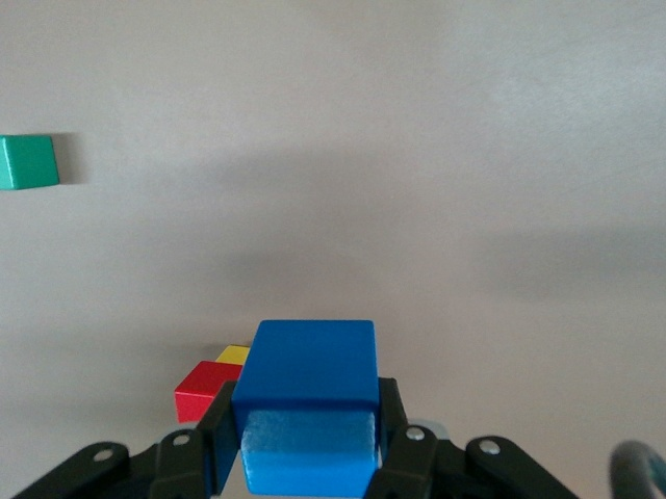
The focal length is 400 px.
The camera sees pixel (540, 391) at a depth of 38.4 cm.
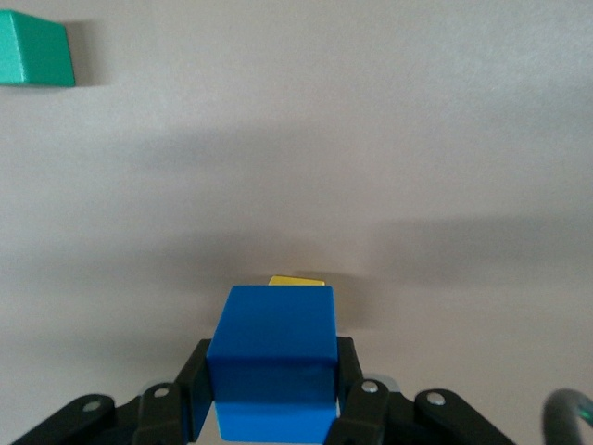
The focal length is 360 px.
The camera sees pixel (202, 135) at a depth of 30.6 cm.
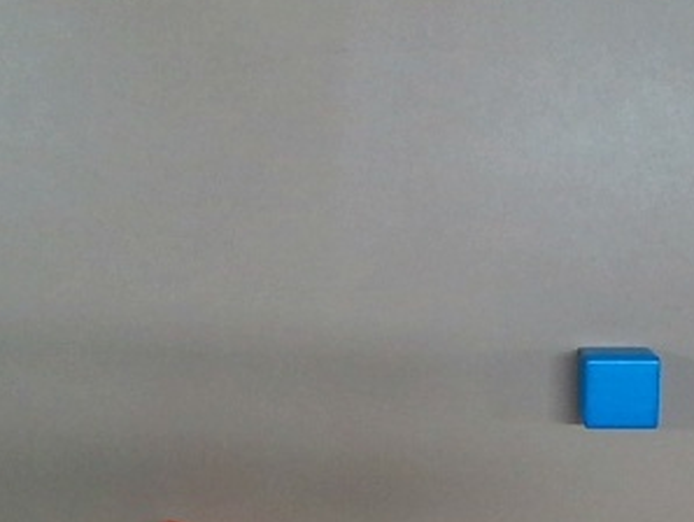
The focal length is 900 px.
The camera sees pixel (390, 215) at a depth of 64.2 cm.
